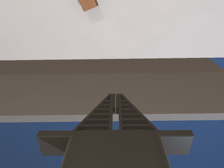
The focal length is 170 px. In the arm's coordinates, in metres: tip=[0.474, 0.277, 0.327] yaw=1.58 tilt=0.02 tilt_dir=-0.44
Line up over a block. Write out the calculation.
Block: pixel (88, 0)
Going straight down, the gripper lands at: (117, 29)
Gap right in the picture ~ -0.062 m
Gap up in the picture ~ 0.069 m
Picture right, in the arm's axes = (cos(yaw), sin(yaw)) = (cos(1.58), sin(1.58)) = (-0.009, 1.000)
Picture up, in the arm's axes = (-sin(yaw), cos(yaw)) = (-1.000, -0.009)
Move = gap right * picture right + gap up * picture up = -0.062 * (-0.009, 1.000) + 0.069 * (-1.000, -0.009) = (-0.068, -0.063) m
New position = tip + move = (0.474, 0.277) + (-0.068, -0.063) = (0.406, 0.214) m
Length of the move = sqrt((-0.068)**2 + (-0.063)**2) = 0.093 m
Lined up to begin with (within 0.02 m)? 0.093 >= 0.02, so no
